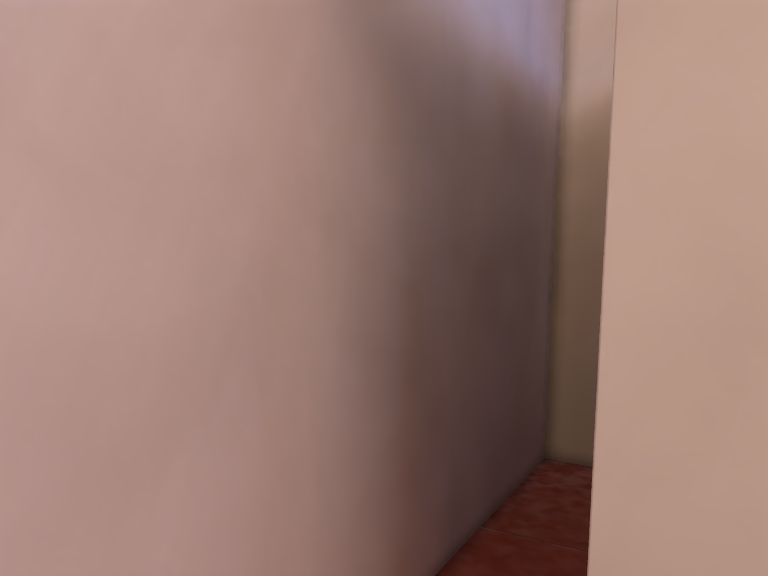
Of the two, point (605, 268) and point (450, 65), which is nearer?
point (605, 268)

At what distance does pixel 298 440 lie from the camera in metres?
0.77

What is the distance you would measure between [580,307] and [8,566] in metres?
1.60

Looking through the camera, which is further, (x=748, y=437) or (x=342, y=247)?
(x=342, y=247)

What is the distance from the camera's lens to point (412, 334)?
1.03 m

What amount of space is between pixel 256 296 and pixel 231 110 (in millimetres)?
188

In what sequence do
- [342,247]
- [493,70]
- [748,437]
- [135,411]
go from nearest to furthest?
[748,437]
[135,411]
[342,247]
[493,70]

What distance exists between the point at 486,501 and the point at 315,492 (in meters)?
0.72

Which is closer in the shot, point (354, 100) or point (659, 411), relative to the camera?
point (659, 411)

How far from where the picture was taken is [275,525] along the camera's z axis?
0.73 m

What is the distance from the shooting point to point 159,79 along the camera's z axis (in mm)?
552

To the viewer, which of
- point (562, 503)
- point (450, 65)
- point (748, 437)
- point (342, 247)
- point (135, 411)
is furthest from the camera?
point (562, 503)

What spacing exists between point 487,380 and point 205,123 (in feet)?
3.07

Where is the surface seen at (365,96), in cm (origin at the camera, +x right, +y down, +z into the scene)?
(-2.4, -25.3, 86.2)

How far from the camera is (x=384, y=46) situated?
35.44 inches

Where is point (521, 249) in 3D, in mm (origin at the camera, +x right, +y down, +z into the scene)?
(328, -92, 1558)

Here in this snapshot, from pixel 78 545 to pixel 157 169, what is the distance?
308mm

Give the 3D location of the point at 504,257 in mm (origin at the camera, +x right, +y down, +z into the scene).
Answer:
(266, -67, 1442)

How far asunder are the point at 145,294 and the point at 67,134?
142mm

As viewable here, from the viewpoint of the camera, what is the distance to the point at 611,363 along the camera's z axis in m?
0.50

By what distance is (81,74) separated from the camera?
1.596 ft

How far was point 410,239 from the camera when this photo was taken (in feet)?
3.31

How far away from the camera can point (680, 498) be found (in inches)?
18.77
